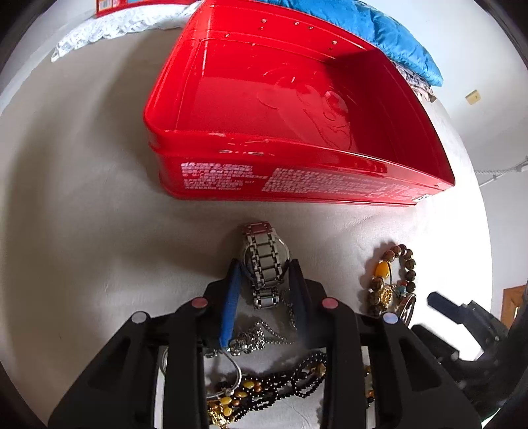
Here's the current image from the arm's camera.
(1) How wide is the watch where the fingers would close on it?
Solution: It's about 0.026 meters across.
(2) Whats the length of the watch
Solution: Maybe 0.055 meters.
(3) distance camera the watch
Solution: It's roughly 0.114 meters from the lens.
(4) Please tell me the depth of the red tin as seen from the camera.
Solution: Depth: 0.115 meters.
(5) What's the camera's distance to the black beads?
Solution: It's 0.108 meters away.
